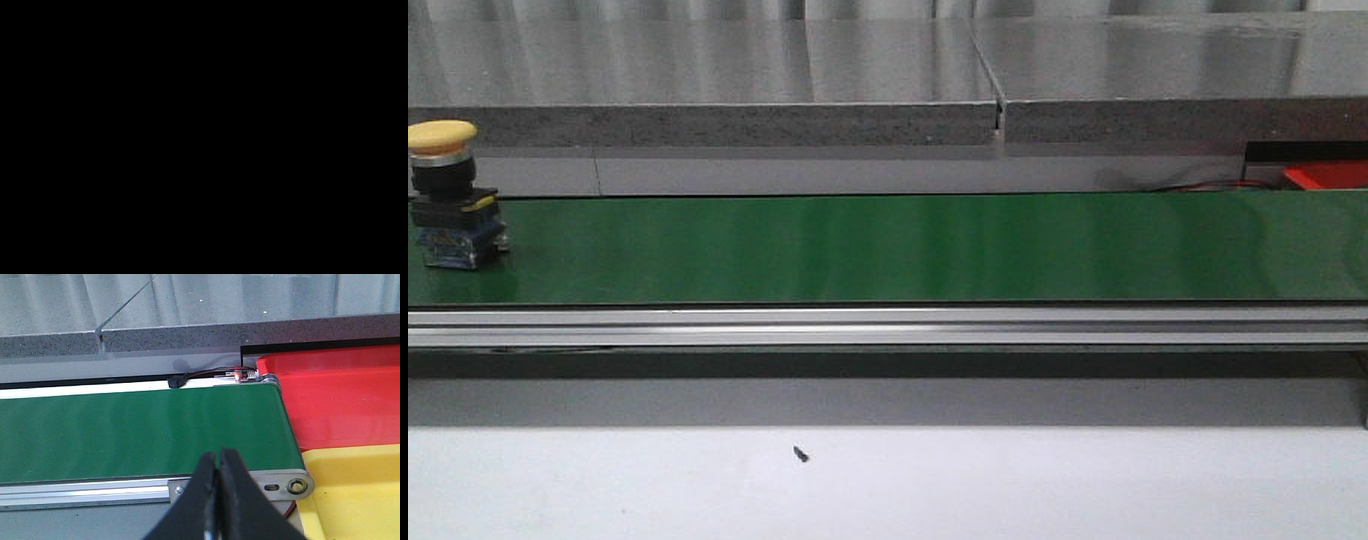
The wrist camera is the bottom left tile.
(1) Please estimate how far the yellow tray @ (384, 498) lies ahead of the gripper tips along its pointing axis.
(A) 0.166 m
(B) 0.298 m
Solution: (A)
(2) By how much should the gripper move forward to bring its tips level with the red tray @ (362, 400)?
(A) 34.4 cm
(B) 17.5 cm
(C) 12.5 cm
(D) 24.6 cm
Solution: (A)
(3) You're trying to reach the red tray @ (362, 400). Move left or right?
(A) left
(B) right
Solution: (B)
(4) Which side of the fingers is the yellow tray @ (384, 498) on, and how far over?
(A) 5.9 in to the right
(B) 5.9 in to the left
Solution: (A)
